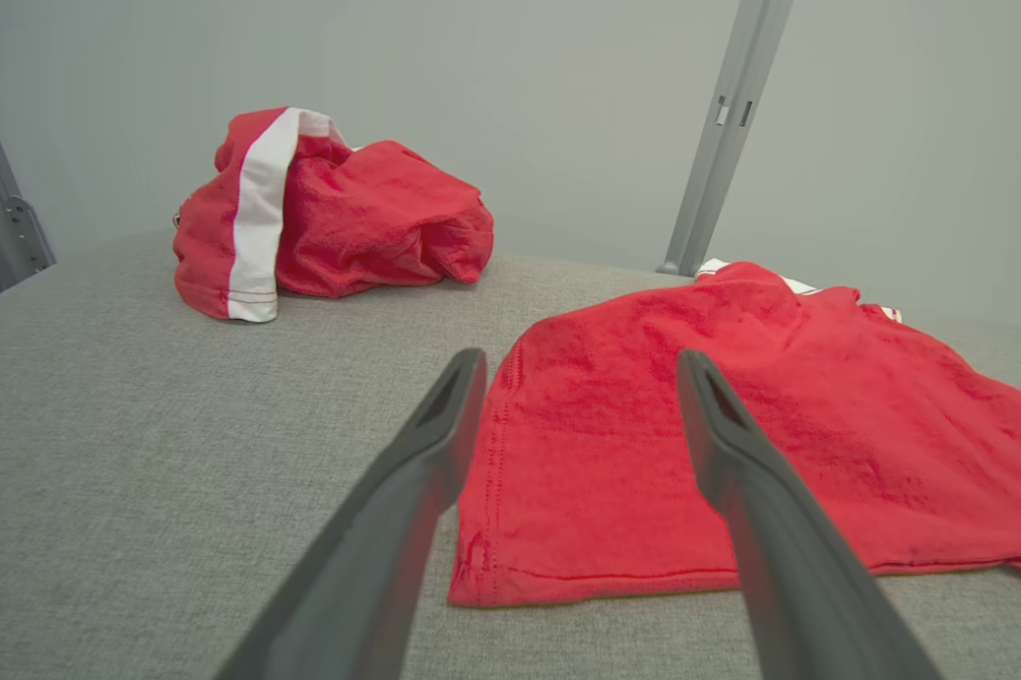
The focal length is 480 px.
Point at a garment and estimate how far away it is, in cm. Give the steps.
Position in the image: (327, 219)
Opposite edges: (307, 111), (342, 296)
Apparent size = sqrt((342 - 307)^2 + (296 - 111)^2) = 188 px
Actual size ≈ 12.4 cm
Distance from the camera = focal length * actual size / apparent size = 480 * 12.4 / 188 = 31.7 cm
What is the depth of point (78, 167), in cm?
59.9
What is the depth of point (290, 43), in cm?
55.8
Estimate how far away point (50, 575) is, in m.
0.16
